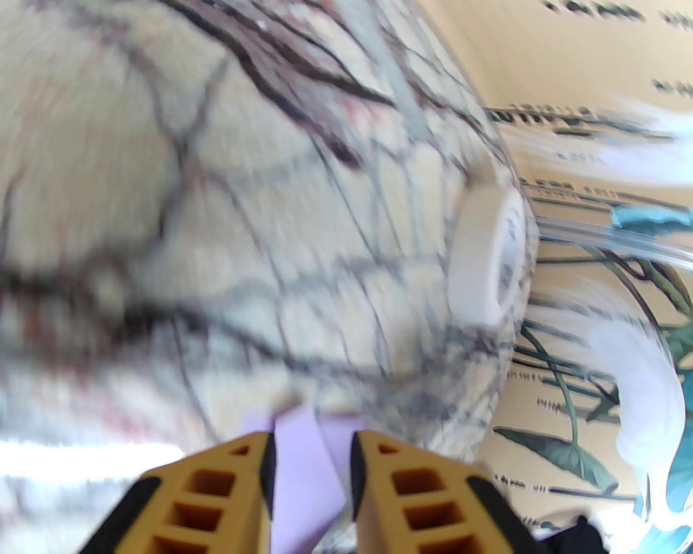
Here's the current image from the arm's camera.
**Suppose the image were accidentally flipped left-to-right. On which side of centre would the tape roll at 484,260 then be, right or left?
[a] left [b] right**
[a]

**Suppose the tape roll at 484,260 gets flicked horizontally so it crosses the whole picture before leaving. Does it go left or right?
[a] right [b] left**
[b]

